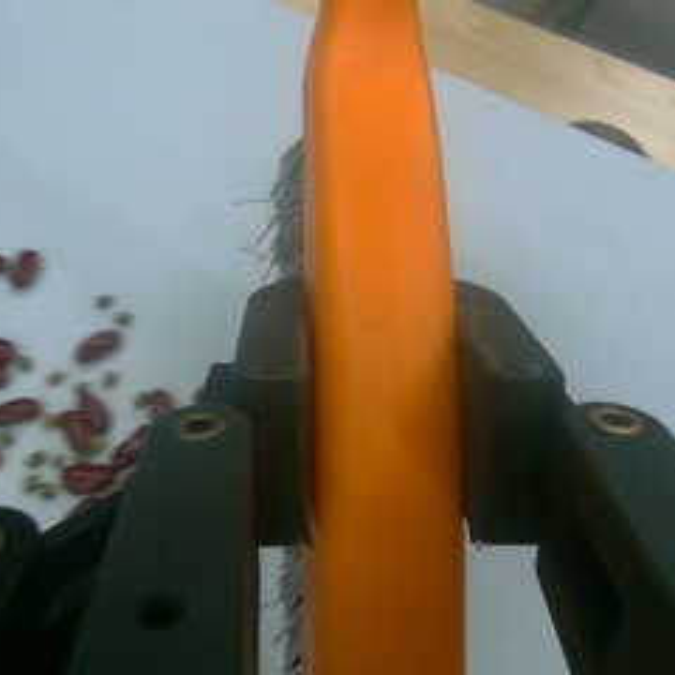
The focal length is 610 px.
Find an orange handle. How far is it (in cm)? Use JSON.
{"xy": [381, 625], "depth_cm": 8.2}
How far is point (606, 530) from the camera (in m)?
0.061
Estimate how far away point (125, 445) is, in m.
0.190
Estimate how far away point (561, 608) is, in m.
0.074
